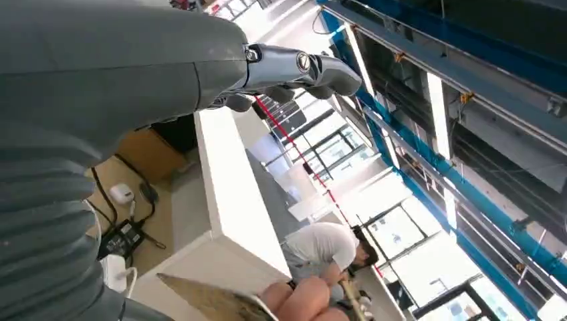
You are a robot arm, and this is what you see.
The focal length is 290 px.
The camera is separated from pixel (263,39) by 4.39 meters.
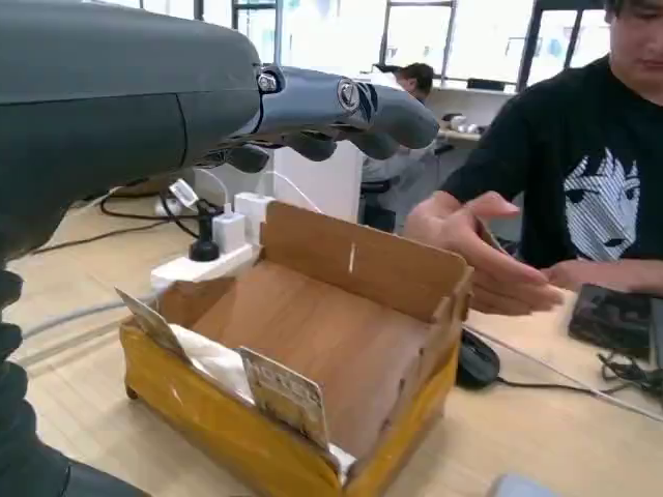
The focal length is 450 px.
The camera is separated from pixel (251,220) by 0.59 meters.
